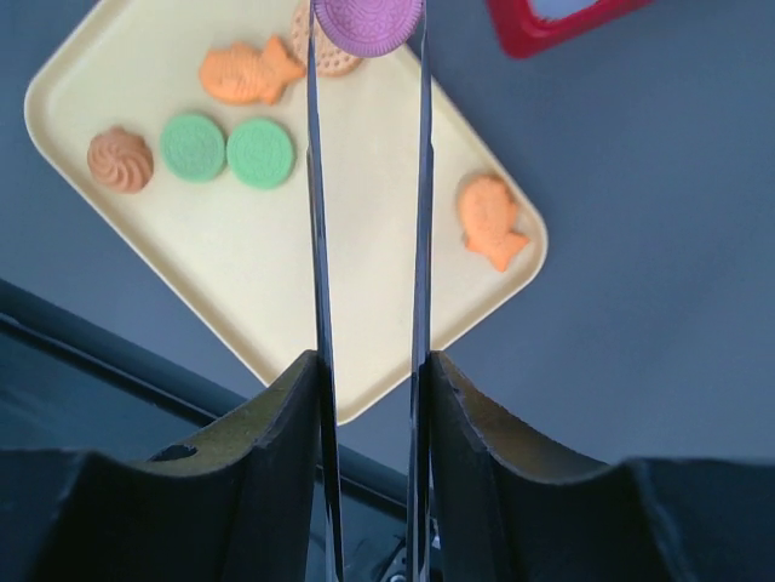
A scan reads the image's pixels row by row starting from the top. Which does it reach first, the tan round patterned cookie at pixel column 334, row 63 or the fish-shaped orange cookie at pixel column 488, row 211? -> the tan round patterned cookie
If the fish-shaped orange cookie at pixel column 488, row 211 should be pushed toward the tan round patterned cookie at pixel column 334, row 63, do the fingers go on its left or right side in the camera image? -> right
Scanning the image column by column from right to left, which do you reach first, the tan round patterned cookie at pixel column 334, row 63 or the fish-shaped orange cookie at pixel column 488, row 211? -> the fish-shaped orange cookie
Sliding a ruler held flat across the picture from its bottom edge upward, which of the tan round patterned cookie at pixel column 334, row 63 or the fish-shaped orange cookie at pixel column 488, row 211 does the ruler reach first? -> the fish-shaped orange cookie
